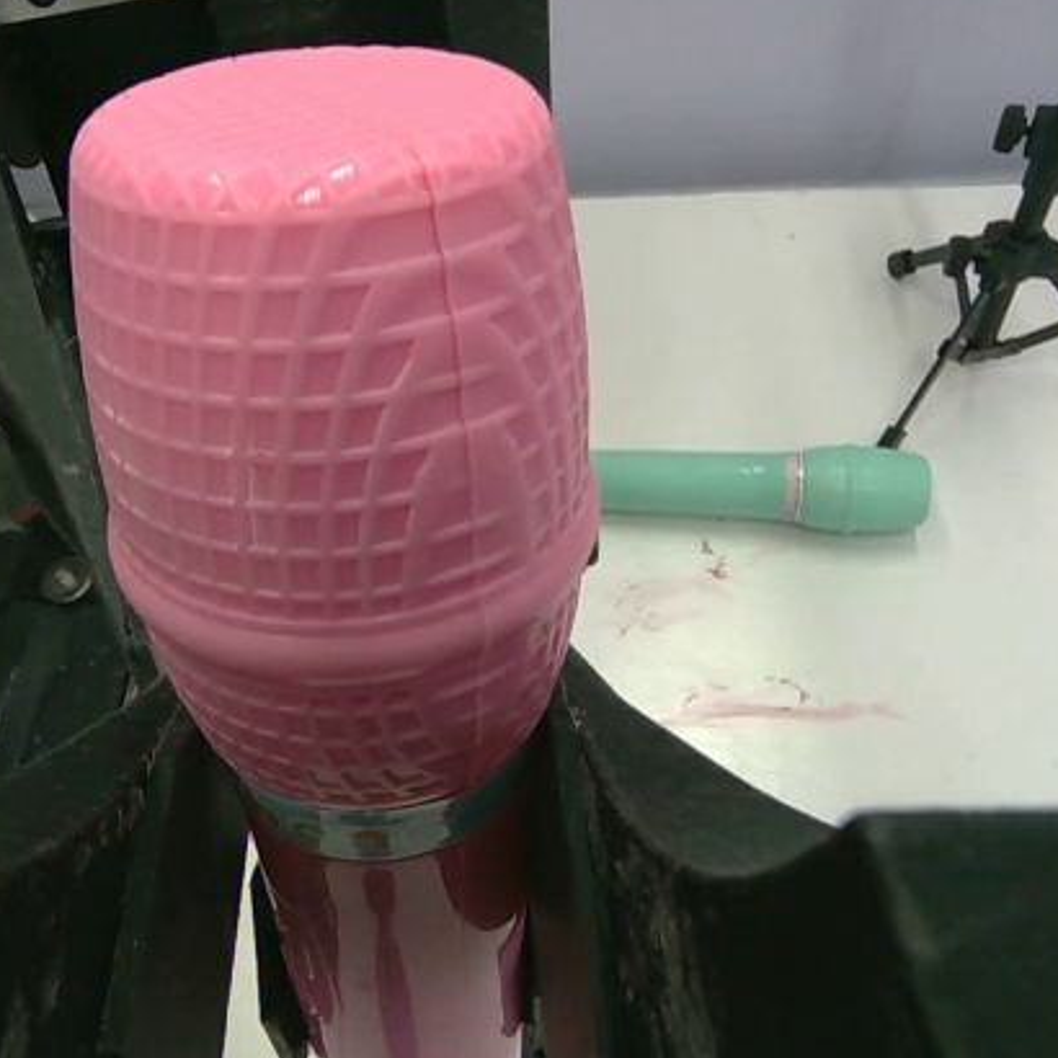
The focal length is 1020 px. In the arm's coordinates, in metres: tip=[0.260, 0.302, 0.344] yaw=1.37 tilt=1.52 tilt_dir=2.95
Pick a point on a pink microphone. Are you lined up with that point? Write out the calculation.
Pink microphone: at (329, 292)
Going straight down, the gripper lands at: (388, 640)
Offset right in the picture ~ 0.009 m, after correcting for the viewing angle (in raw pixels, the point is left of the landing spot)
Offset up in the picture ~ -0.021 m, after correcting for the viewing angle (in raw pixels, the point is above the landing spot)
Picture right, in the arm's axes = (cos(yaw), sin(yaw)) = (cos(1.37), sin(1.37)) = (0.199, 0.980)
Picture up, in the arm's axes = (-sin(yaw), cos(yaw)) = (-0.980, 0.199)
Move = offset right * picture right + offset up * picture up = 0.009 * (0.199, 0.980) + (-0.021) * (-0.980, 0.199) = (0.022, 0.005) m
Goal = tip + move = (0.260, 0.302) + (0.022, 0.005) = (0.282, 0.307) m
Distance to move = sqrt(0.022**2 + 0.005**2) = 0.023 m
Lined up (within 0.02 m)? 0.023 >= 0.02, so no
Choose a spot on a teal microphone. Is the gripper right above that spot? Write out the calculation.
Teal microphone: at (845, 489)
Going straight down, the gripper lands at: (388, 640)
Offset right in the picture ~ 0.181 m
Offset up in the picture ~ 0.237 m
Picture right, in the arm's axes = (cos(yaw), sin(yaw)) = (cos(1.37), sin(1.37)) = (0.199, 0.980)
Picture up, in the arm's axes = (-sin(yaw), cos(yaw)) = (-0.980, 0.199)
Move = offset right * picture right + offset up * picture up = 0.181 * (0.199, 0.980) + 0.237 * (-0.980, 0.199) = (-0.196, 0.225) m
Goal = tip + move = (0.260, 0.302) + (-0.196, 0.225) = (0.064, 0.527) m
Distance to move = sqrt((-0.196)**2 + 0.225**2) = 0.298 m
Lined up (within 0.02 m)? 0.298 >= 0.02, so no
